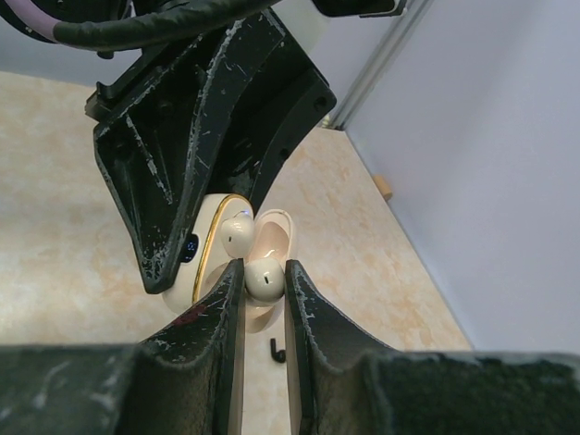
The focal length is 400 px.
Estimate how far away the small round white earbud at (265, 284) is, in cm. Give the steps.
Actual span ≈ 1.7 cm
Edges: (265, 257), (265, 304)
Apparent span = 304 − 257 = 47 px
Distance = focal length × actual span ÷ apparent span = 400 × 1.7 ÷ 47 = 14.5 cm
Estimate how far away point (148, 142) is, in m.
0.180
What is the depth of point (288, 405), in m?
0.422
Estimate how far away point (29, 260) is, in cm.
40.4
